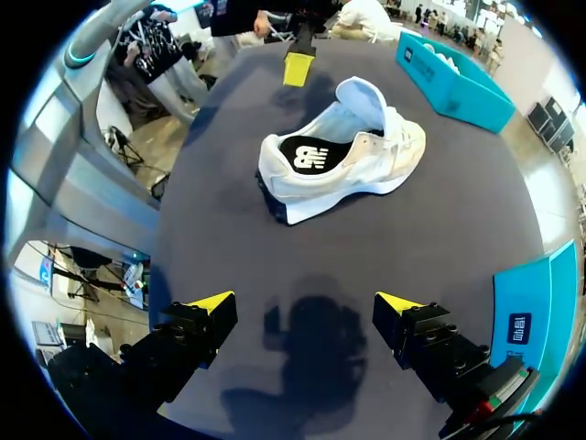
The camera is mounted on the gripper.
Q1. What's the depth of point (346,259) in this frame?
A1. 25.7 cm

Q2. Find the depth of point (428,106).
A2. 36.2 cm

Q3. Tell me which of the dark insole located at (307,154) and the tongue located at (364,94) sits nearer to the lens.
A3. the tongue

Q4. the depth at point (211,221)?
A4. 29.2 cm

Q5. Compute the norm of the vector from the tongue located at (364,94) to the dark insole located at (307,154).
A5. 10.5 cm

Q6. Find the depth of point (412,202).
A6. 27.8 cm

